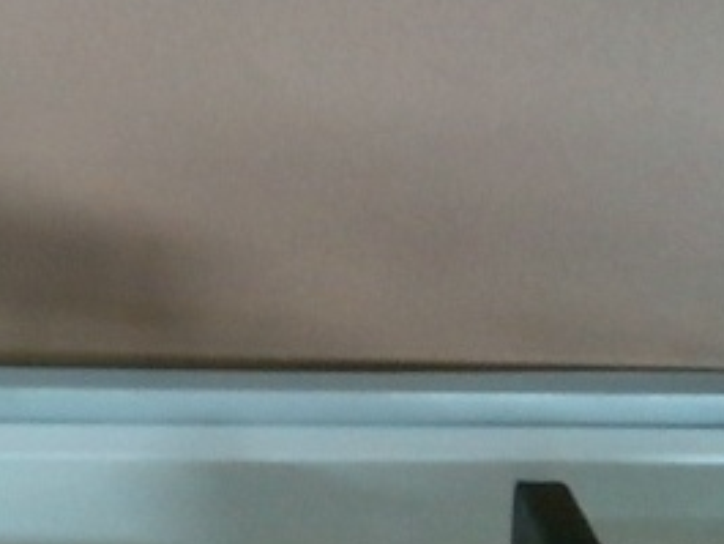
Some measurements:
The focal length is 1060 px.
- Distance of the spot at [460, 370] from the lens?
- 25.8 cm
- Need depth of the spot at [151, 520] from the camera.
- 23.0 cm
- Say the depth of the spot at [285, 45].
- 21.6 cm
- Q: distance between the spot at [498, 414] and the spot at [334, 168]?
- 6.6 cm
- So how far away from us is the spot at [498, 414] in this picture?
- 24.5 cm
